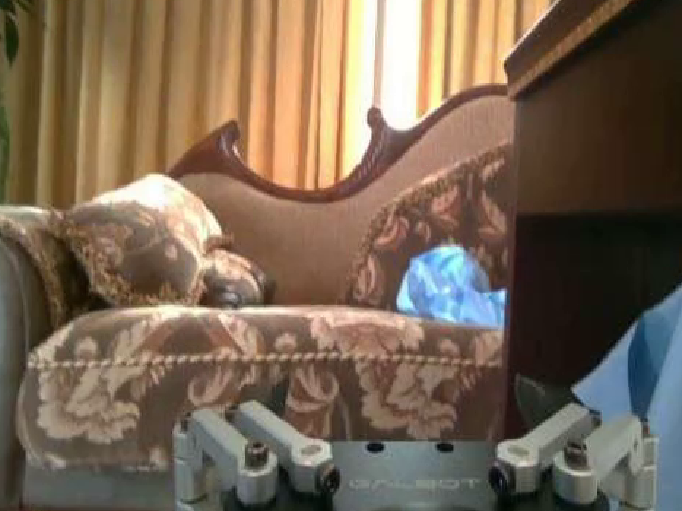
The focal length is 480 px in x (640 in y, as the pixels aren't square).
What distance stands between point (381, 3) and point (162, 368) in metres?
1.98

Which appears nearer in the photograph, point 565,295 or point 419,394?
point 565,295

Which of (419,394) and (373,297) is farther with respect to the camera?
(373,297)

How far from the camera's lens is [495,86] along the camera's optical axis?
6.457ft

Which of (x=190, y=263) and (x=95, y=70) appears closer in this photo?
(x=190, y=263)

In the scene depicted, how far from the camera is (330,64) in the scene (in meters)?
2.45

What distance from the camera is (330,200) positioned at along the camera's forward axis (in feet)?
6.19

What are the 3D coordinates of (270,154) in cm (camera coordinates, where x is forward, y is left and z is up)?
(248.8, 36.3, 39.9)

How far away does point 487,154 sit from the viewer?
64.18 inches

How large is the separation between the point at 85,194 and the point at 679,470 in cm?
275.7

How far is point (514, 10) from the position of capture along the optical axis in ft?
7.95

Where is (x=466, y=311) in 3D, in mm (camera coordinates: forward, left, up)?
(1158, -310, -103)

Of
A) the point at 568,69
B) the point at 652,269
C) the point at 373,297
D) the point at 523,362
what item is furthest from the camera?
the point at 373,297

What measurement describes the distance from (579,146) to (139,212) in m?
1.03

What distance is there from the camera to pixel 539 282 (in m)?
0.56

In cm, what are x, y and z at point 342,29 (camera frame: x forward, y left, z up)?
(244.2, -0.8, 88.2)

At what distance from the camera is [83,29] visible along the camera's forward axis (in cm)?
251.2

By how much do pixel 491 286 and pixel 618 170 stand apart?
1147mm

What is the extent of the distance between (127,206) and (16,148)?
5.830ft

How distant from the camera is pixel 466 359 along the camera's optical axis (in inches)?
37.11

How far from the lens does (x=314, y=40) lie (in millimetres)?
2452

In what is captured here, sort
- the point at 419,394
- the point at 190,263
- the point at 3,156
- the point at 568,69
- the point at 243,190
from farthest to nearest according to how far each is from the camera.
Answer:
the point at 3,156
the point at 243,190
the point at 190,263
the point at 419,394
the point at 568,69

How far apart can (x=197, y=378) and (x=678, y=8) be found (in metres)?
0.86
